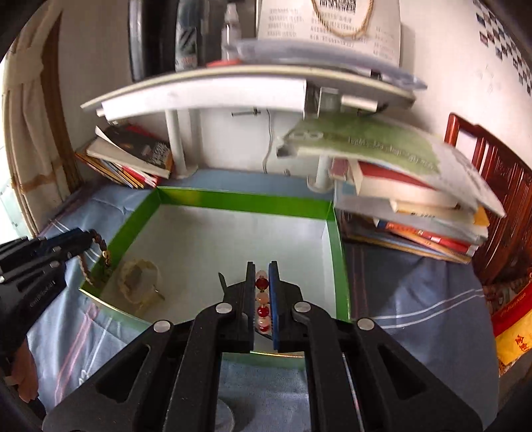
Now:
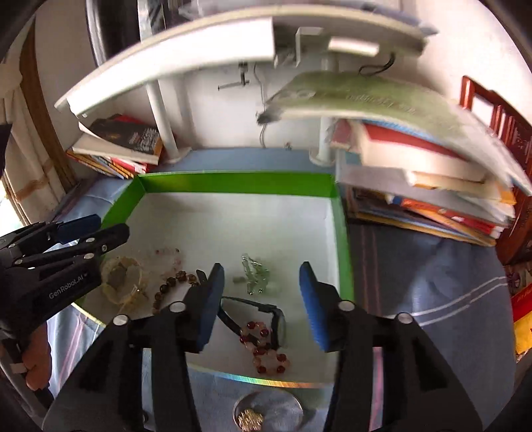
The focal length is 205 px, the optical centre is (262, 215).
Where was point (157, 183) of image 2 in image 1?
[172, 196]
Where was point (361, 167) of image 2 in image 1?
[354, 196]
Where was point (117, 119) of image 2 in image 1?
[129, 129]
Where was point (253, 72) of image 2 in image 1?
hidden
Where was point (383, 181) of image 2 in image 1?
[371, 208]
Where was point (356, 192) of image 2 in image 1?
[348, 216]
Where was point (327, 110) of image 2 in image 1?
[333, 151]
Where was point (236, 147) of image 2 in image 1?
[240, 170]
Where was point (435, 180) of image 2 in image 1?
[415, 208]
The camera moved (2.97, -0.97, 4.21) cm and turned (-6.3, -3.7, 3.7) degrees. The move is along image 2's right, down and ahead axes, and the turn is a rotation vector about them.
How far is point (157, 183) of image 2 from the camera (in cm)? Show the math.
In image 1: (172, 196)
Lens distortion: too large to triangulate
Depth ~ 26.4 cm
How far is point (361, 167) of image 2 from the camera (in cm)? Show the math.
In image 1: (354, 196)
Lens distortion: too large to triangulate
Depth ~ 20.4 cm
